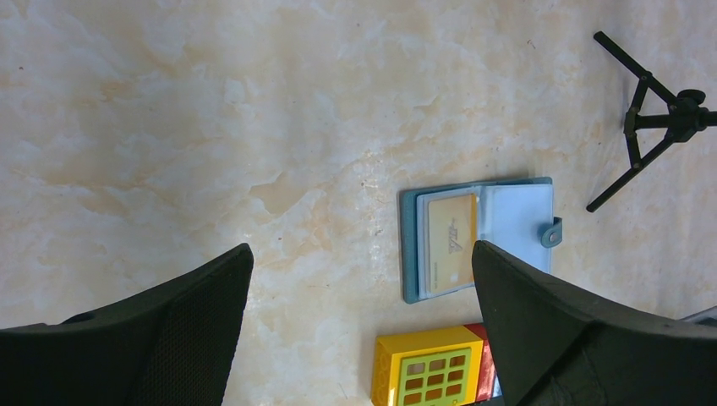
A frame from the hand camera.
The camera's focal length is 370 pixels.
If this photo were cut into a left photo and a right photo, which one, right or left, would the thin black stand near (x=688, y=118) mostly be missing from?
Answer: left
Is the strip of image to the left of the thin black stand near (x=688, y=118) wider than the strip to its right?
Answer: yes
